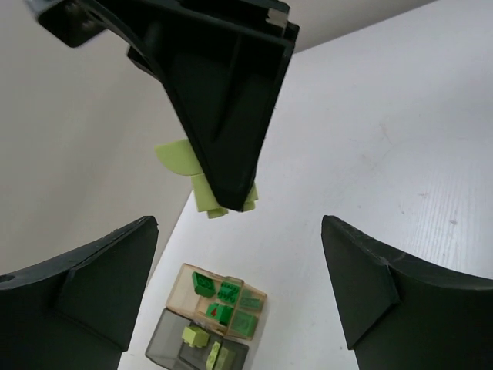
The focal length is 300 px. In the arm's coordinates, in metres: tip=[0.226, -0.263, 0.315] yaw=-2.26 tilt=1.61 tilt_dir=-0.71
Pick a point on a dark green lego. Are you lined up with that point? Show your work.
Dark green lego: at (204, 288)
Where the gripper would land if lowered straight down: (416, 347)
Gap right in the image ≈ -0.301 m
Gap up in the image ≈ 0.134 m
Image right, in the arm's axes = (cos(yaw), sin(yaw)) = (cos(-2.26), sin(-2.26)) = (-0.636, -0.772)
Image up, in the arm's axes = (-sin(yaw), cos(yaw)) = (0.772, -0.636)
Move = gap right × image right + gap up × image up = -0.301 × (-0.636, -0.772) + 0.134 × (0.772, -0.636) = (0.295, 0.147) m
Target = tip + move = (0.226, -0.263) + (0.295, 0.147) = (0.521, -0.116) m
Length of the move = √(0.295² + 0.147²) = 0.330 m
Lined up (within 0.02 m)? 0.330 ≥ 0.02, so no
